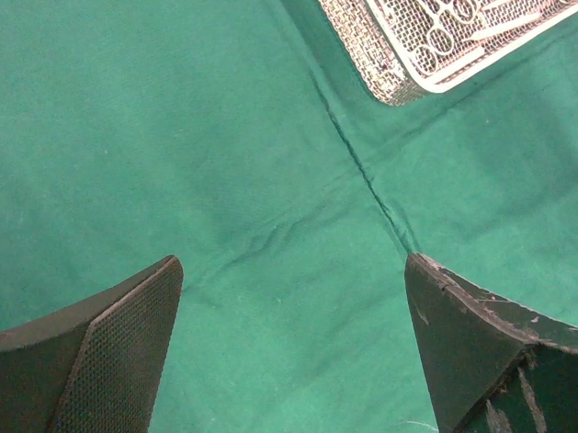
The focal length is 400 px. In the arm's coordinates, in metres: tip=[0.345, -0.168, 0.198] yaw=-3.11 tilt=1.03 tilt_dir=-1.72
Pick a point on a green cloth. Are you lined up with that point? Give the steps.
Green cloth: at (136, 127)
Going straight down, the gripper lands at: (229, 266)
Error right in the image ≈ -0.075 m
Error up in the image ≈ 0.104 m
Image right, in the arm's axes = (cos(yaw), sin(yaw)) = (cos(-3.11), sin(-3.11)) = (-1.000, -0.032)
Image up, in the arm's axes = (-sin(yaw), cos(yaw)) = (0.032, -1.000)
Move = error right · image right + error up · image up = -0.075 · (-1.000, -0.032) + 0.104 · (0.032, -1.000) = (0.078, -0.102) m
Goal = tip + move = (0.345, -0.168) + (0.078, -0.102) = (0.423, -0.270) m
Distance to move = √(0.078² + (-0.102)²) = 0.128 m
Lined up (within 0.02 m)? 0.128 ≥ 0.02, so no
